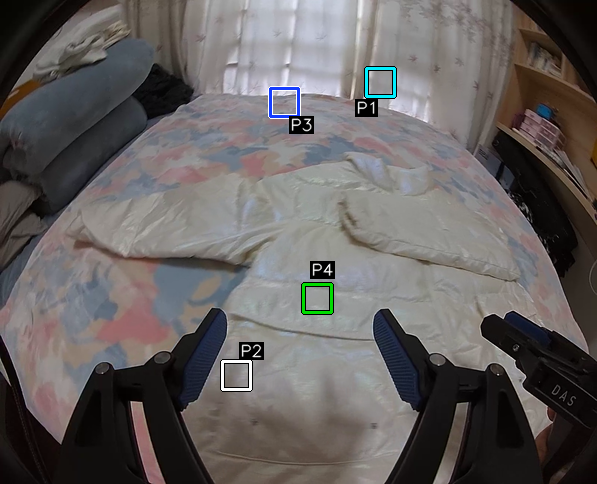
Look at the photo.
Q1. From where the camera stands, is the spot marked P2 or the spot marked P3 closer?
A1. the spot marked P2

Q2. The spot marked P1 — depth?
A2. about 101.3cm

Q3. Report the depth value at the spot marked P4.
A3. about 26.6cm

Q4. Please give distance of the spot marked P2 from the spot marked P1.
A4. about 149.1cm

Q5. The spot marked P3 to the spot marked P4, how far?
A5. about 102.3cm

